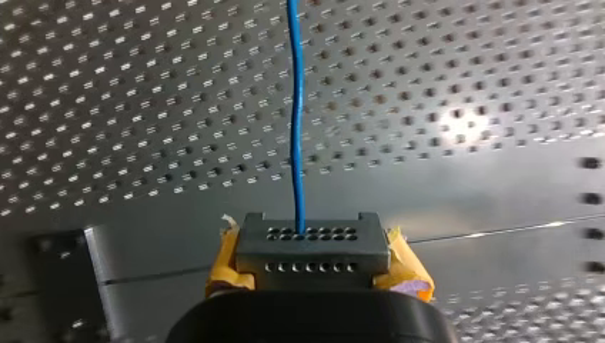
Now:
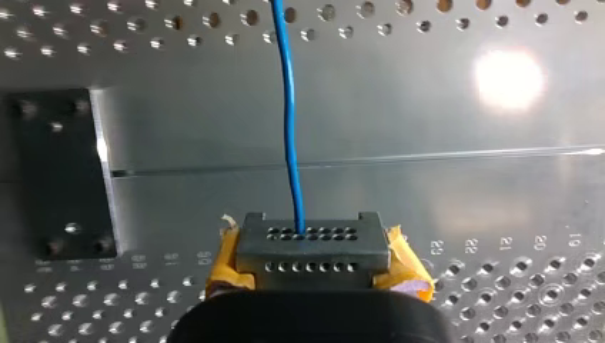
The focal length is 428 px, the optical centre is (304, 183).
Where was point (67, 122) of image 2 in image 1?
[71, 251]
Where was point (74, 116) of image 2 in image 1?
[76, 247]
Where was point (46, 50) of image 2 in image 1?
[53, 206]
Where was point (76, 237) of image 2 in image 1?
[81, 332]
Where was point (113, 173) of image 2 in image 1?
[106, 282]
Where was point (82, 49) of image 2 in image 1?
[77, 203]
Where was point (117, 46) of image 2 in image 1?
[101, 200]
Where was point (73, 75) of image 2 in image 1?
[73, 220]
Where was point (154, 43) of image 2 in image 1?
[128, 196]
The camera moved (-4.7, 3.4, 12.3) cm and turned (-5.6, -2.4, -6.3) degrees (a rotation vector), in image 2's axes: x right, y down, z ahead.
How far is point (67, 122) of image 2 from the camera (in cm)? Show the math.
Same point in image 1: (71, 251)
Lens distortion: small
With the camera's turn undone = (71, 251) rotated by (5.6, 2.4, 6.3) degrees = (92, 184)
Disparity in y = 184 - 122 = 62 px
Pixels from centre = 184 - 183 = 1 px
Depth = (focal length * move down - pixels from centre * move ahead) / disparity = (428 * 3.4 - 1 * 12.3) / 62 = (1455.2 - 12.3) / 62 = 1442.9 / 62 = 23.3 cm
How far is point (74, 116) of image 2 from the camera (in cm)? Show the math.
Same point in image 1: (76, 247)
Lens distortion: small
With the camera's turn undone = (76, 247) rotated by (5.6, 2.4, 6.3) degrees = (97, 180)
Disparity in y = 180 - 116 = 64 px
Pixels from centre = 180 - 183 = -3 px
Depth = (focal length * move down - pixels from centre * move ahead) / disparity = (428 * 3.4 - (-3) * 12.3) / 64 = (1455.2 - (-36.9)) / 64 = 1492.1 / 64 = 23.3 cm
